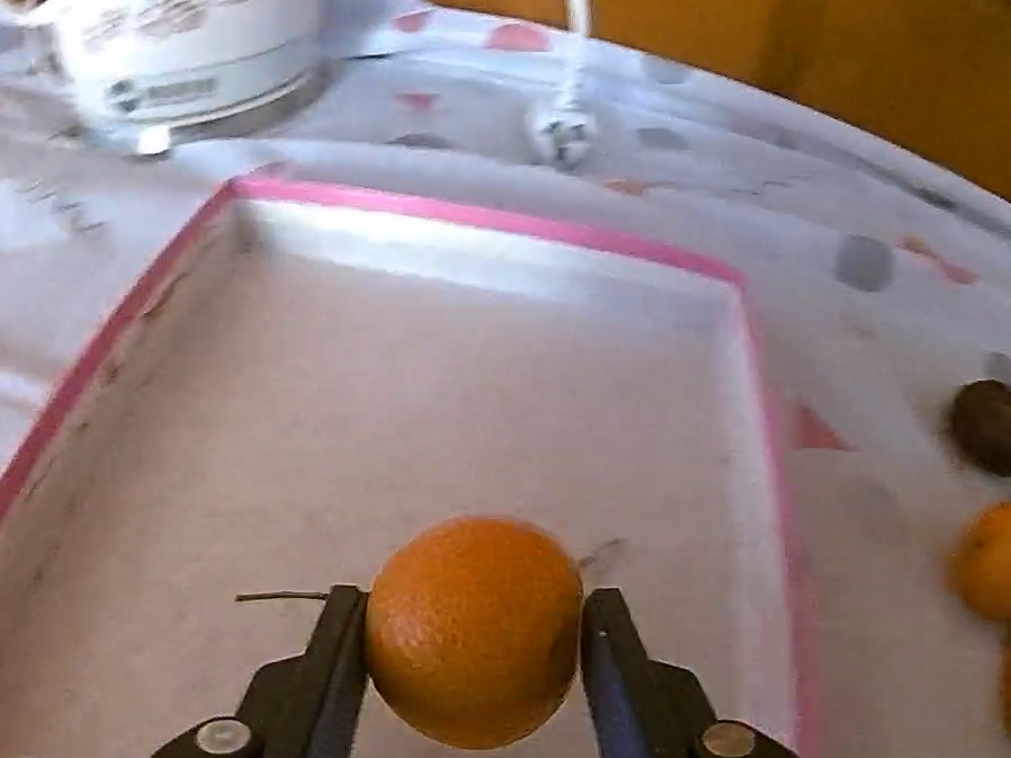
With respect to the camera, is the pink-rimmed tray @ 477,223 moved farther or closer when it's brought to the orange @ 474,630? closer
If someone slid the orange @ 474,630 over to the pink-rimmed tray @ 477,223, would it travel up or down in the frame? up
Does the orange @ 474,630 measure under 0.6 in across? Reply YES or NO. NO
